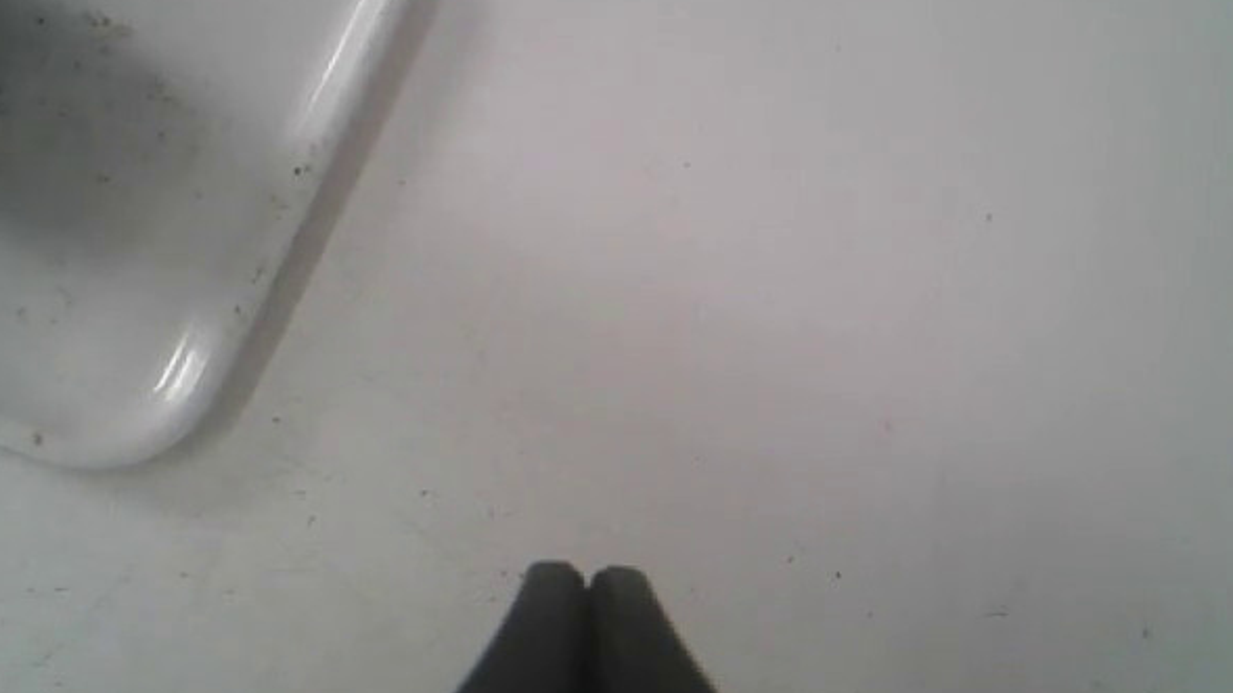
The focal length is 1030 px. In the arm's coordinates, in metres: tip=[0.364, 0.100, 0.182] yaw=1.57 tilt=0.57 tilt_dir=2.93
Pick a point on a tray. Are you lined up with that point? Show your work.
Tray: at (172, 371)
Where the gripper would land: (487, 615)
Offset right in the picture ~ -0.089 m
Offset up in the picture ~ 0.065 m
Picture right, in the arm's axes = (cos(yaw), sin(yaw)) = (cos(1.57), sin(1.57)) = (0.001, 1.000)
Picture up, in the arm's axes = (-sin(yaw), cos(yaw)) = (-1.000, 0.001)
Move = offset right * picture right + offset up * picture up = -0.089 * (0.001, 1.000) + 0.065 * (-1.000, 0.001) = (-0.065, -0.089) m
New position = tip + move = (0.364, 0.100) + (-0.065, -0.089) = (0.299, 0.011) m
Length of the move = sqrt((-0.065)**2 + (-0.089)**2) = 0.110 m
Lined up (within 0.02 m)? 0.110 >= 0.02, so no
